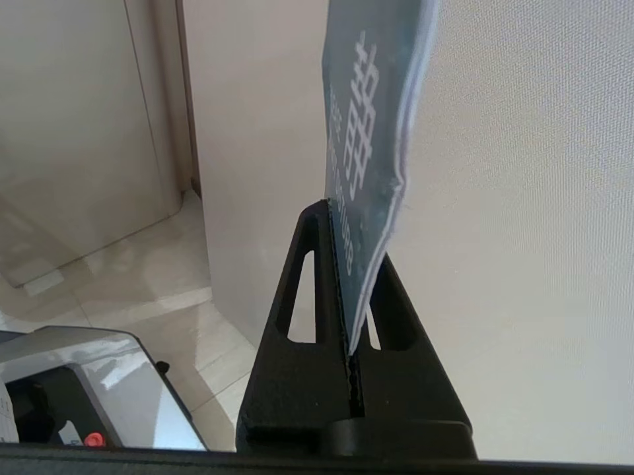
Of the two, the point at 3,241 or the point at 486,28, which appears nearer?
the point at 486,28

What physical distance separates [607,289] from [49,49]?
0.837m

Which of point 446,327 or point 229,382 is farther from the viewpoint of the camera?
point 229,382

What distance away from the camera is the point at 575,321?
342mm

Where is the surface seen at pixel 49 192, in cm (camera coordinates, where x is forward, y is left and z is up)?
(84.5, 55.5, 9.4)

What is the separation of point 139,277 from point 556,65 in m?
0.975

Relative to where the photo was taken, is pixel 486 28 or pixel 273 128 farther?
pixel 273 128

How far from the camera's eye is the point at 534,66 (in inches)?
10.05

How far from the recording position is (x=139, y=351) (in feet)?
2.294

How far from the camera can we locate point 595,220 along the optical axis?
0.285 meters

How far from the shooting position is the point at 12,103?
697mm

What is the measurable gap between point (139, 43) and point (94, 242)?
1.617 feet

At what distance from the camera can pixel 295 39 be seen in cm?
36.1

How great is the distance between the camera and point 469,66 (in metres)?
0.278

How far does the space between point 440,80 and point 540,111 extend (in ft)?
0.219

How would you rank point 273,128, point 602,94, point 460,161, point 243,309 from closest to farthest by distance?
point 602,94, point 460,161, point 273,128, point 243,309

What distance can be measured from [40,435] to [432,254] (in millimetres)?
595

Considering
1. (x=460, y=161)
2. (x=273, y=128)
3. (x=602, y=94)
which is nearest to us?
(x=602, y=94)

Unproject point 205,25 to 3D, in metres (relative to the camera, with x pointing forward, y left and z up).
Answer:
(0.431, 0.116, 0.219)

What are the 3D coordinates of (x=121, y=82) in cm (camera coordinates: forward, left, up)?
(81.4, 38.7, 30.7)

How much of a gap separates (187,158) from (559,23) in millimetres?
955

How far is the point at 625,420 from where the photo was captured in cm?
36.1

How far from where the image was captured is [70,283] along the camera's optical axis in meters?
0.985
